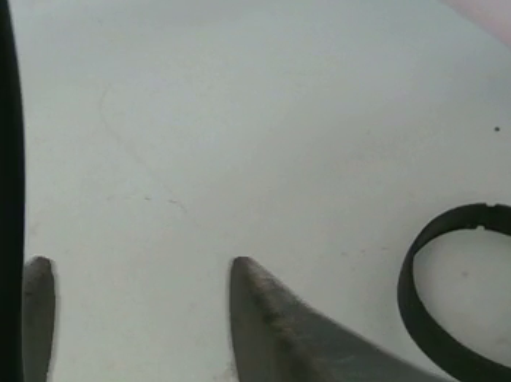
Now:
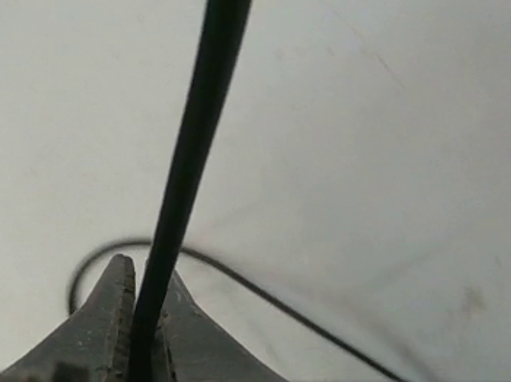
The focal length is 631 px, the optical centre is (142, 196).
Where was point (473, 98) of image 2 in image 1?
[243, 234]
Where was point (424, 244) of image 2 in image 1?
[199, 329]
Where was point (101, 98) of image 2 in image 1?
out of view
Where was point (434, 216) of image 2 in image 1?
[209, 310]
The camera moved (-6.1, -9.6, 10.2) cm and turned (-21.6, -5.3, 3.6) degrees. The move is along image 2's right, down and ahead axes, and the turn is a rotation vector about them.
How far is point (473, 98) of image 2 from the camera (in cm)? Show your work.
In image 1: (243, 234)
Lens distortion: small
With the camera's turn undone = (243, 234) rotated by (21.6, 5.3, -3.6) degrees = (306, -22)
Disparity in x = 306 - 473 = -167 px
Pixels from centre = 306 - 142 = 164 px
Depth = (focal length × move right - pixels from centre × move ahead) / disparity = (631 × (-6.1) - 164 × 10.2) / (-167) = (-3849.1 - 1672.8) / (-167) = -5521.9 / (-167) = 33.1 cm
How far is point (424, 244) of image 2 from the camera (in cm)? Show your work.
In image 1: (199, 329)
Lens distortion: small
With the camera's turn undone = (199, 329) rotated by (21.6, 5.3, -3.6) degrees = (259, 83)
Disparity in x = 259 - 424 = -165 px
Pixels from centre = 259 - 142 = 117 px
Depth = (focal length × move right - pixels from centre × move ahead) / disparity = (631 × (-6.1) - 117 × 10.2) / (-165) = (-3849.1 - 1193.4) / (-165) = -5042.5 / (-165) = 30.6 cm
